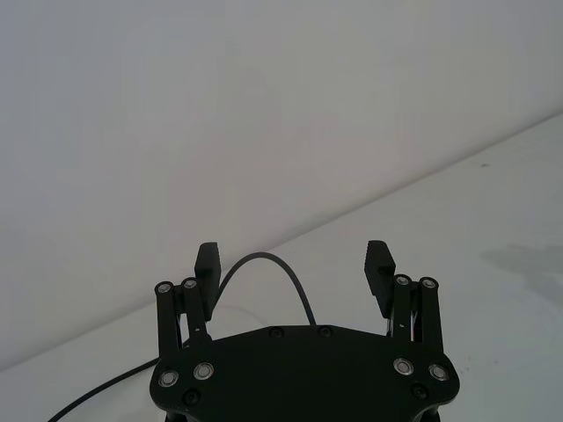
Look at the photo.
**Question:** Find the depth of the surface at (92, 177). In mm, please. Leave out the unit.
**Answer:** 342

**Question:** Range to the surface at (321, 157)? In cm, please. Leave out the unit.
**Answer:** 46

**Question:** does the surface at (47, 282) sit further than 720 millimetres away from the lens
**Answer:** no

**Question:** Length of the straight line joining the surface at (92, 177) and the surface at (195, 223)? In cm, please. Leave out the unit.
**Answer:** 12

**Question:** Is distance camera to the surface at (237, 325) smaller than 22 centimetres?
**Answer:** no

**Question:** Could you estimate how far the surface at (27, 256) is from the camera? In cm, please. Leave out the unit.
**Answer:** 35

